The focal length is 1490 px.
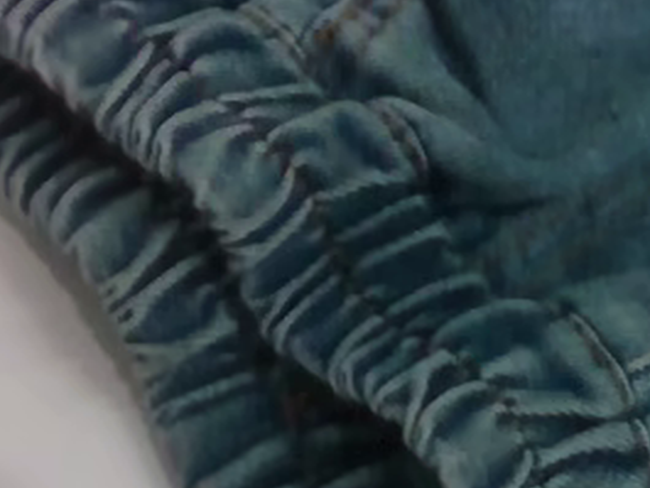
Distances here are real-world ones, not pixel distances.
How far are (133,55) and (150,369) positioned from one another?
50 mm

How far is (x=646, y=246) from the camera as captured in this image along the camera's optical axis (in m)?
0.27

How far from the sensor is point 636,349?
25.7cm

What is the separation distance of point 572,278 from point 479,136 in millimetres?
31

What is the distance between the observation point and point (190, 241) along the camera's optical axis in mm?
233

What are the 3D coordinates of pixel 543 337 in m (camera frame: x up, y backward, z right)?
(-0.016, -0.248, 0.037)

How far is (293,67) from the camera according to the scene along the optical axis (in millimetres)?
255

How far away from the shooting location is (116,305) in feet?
0.74

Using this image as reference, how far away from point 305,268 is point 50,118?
1.81 inches

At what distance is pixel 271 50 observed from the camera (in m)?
0.26

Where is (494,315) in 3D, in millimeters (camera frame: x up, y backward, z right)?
(-12, -244, 28)

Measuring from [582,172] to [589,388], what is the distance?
0.155 ft

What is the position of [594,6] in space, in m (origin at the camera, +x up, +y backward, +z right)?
(0.047, -0.297, 0.053)

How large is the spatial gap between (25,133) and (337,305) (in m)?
0.06

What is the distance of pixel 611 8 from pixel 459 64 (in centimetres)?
4.0

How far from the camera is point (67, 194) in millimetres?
231

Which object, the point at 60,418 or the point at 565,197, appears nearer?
the point at 60,418

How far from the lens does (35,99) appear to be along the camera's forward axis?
0.788 feet

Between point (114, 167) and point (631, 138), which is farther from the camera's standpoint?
point (631, 138)

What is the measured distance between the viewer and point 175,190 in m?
0.23

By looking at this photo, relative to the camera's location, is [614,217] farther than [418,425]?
Yes
